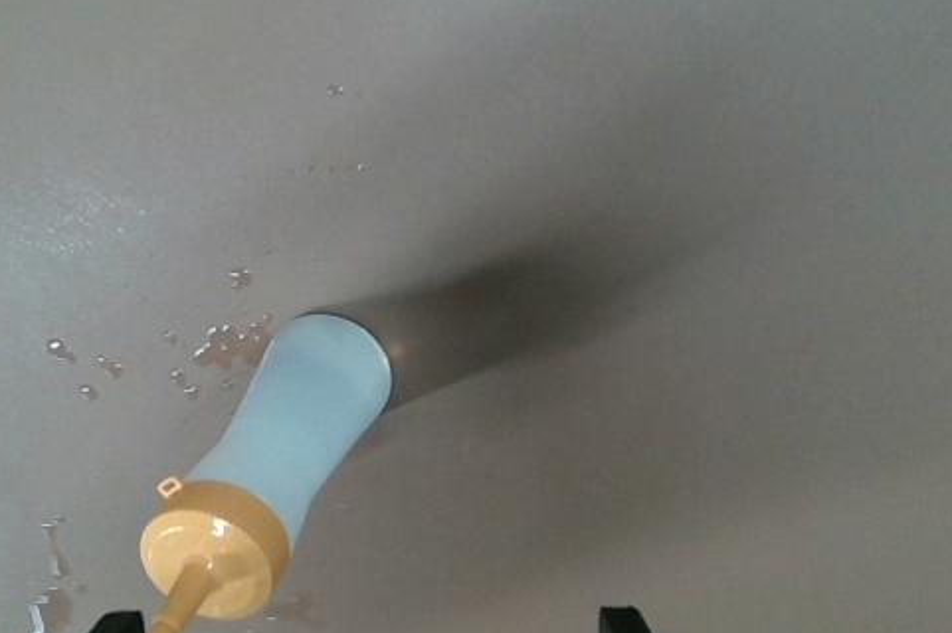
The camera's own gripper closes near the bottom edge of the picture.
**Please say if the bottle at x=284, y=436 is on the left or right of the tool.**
left

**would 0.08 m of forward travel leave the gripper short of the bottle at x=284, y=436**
yes

